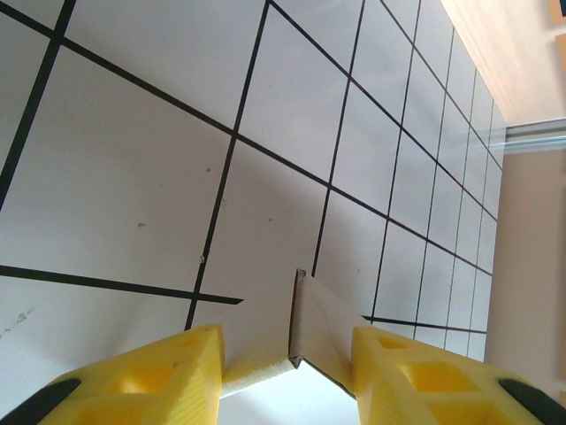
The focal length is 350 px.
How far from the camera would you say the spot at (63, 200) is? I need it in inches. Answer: 6.0
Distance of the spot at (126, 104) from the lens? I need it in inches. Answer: 6.7
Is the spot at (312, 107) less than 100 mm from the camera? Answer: No
